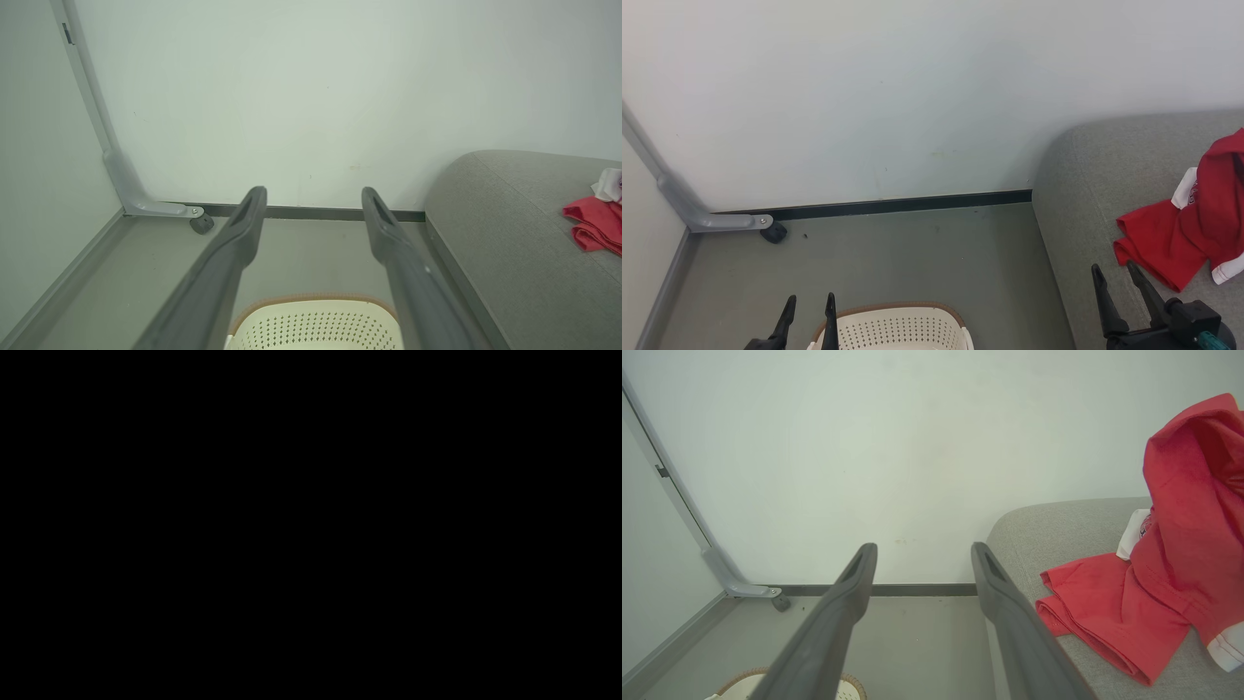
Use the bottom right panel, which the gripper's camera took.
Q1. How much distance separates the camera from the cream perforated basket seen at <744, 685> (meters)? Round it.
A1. 0.44 meters

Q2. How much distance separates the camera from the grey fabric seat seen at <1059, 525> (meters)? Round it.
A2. 0.40 meters

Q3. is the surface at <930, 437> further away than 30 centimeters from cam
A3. yes

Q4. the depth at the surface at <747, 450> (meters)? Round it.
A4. 0.59 meters

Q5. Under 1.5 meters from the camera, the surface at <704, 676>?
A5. yes

